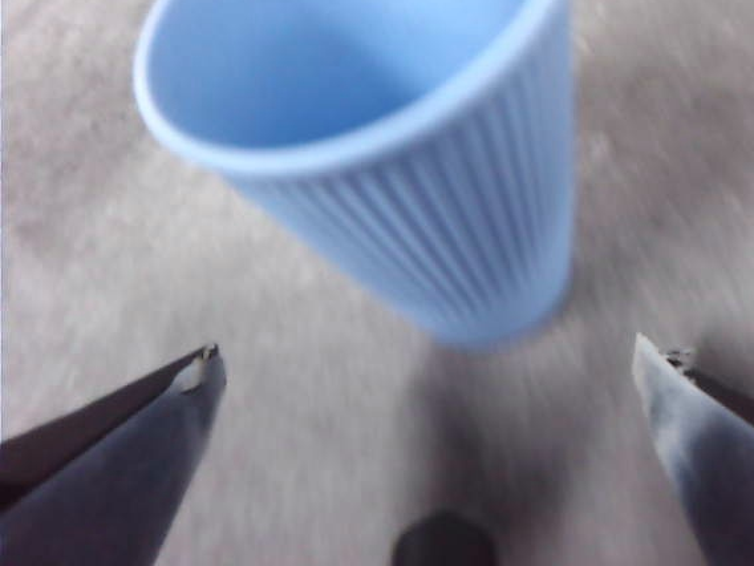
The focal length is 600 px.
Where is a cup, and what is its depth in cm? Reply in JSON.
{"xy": [400, 154], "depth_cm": 8.0}
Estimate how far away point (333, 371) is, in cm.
19.0
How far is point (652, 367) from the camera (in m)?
0.13
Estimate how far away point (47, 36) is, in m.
0.36
